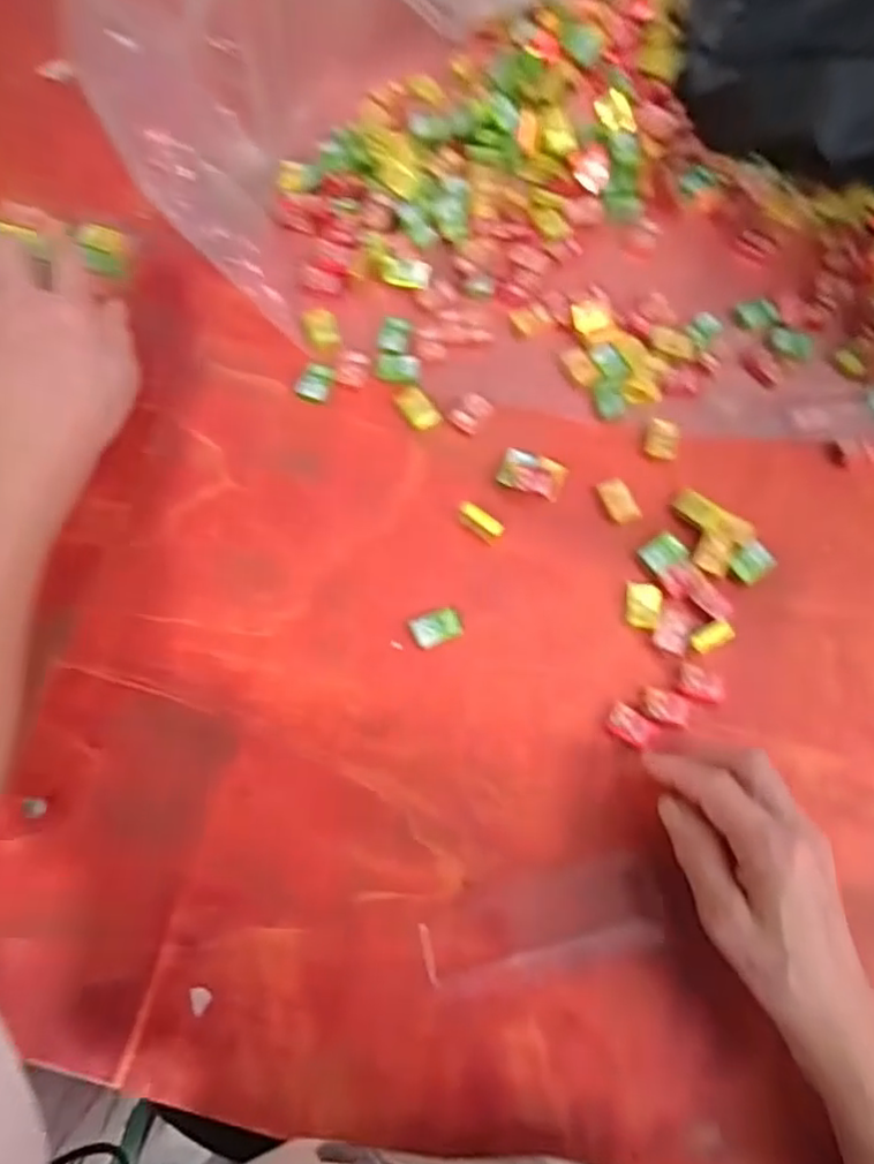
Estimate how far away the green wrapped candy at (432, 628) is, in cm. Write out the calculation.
Opposite edges: (411, 638), (461, 619)
Actual span ≈ 3.1 cm
Span in the image = √((461 - 411)² + (638 - 619)²) = 53 px
Focal length ≈ 730 px
Depth = focal length · actual span / span in the image = 730 · 3.1 / 53 = 42.7 cm
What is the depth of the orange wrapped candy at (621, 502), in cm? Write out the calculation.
Opposite edges: (605, 480), (629, 523)
Actual span ≈ 3.0 cm
Span in the image = √((629 - 605)² + (523 - 480)²) = 49 px
Depth = focal length · actual span / span in the image = 730 · 3.0 / 49 = 44.7 cm
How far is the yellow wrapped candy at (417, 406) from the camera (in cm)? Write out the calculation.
Opposite edges: (403, 387), (432, 429)
Actual span ≈ 3.2 cm
Span in the image = √((432 - 403)² + (429 - 387)²) = 51 px
Depth = focal length · actual span / span in the image = 730 · 3.2 / 51 = 45.8 cm
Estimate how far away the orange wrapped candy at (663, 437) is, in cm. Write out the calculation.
Opposite edges: (661, 418), (661, 461)
Actual span ≈ 2.7 cm
Span in the image = 461 - 418 = 43 px
Depth = focal length · actual span / span in the image = 730 · 2.7 / 43 = 45.8 cm
